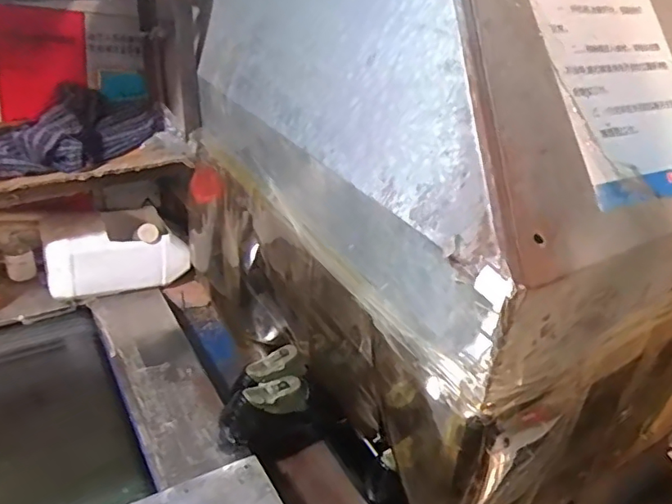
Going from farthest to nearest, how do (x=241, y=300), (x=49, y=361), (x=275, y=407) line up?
(x=241, y=300) → (x=49, y=361) → (x=275, y=407)

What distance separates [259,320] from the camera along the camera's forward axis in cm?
103.6

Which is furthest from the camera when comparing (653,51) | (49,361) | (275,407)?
(49,361)

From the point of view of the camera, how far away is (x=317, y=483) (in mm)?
856

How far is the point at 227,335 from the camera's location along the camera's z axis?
3.555 feet

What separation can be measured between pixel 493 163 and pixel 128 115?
0.783 metres

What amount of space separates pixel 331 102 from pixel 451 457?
42.0cm

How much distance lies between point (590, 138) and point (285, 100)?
37.4cm

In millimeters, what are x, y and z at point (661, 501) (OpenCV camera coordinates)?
(711, 544, 1177)

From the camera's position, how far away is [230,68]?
0.843m

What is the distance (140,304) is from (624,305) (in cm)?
86.5

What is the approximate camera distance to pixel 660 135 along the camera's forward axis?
1.860 ft

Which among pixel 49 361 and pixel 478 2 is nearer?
pixel 478 2

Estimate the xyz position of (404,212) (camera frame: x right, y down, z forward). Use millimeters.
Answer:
(68, -39, 538)

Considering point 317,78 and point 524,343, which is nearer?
point 524,343

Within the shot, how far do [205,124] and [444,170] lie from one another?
0.524 metres

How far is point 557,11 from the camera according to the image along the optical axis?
0.551 meters

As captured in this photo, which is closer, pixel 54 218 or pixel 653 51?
pixel 653 51

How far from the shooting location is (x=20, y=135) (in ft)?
2.848

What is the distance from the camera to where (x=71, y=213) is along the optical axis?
109.8 centimetres

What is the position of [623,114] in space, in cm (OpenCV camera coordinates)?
(29.3, -14.1, 55.1)

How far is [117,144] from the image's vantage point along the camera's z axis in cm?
99.0

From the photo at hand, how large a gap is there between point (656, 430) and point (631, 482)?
35.8 cm
